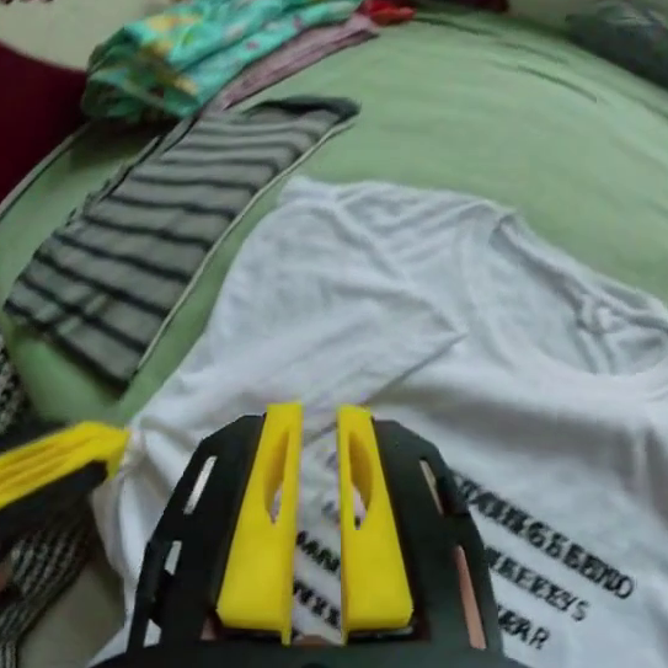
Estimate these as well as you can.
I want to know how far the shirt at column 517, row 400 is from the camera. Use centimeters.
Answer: About 19.5 cm
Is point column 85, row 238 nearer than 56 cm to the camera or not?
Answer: Yep
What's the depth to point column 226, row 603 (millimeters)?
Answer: About 50 mm
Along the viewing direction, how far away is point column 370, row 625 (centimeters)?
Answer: About 4.9 cm
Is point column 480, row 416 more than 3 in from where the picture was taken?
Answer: Yep
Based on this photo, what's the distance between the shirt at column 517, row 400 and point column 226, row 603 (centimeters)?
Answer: About 19.9 cm
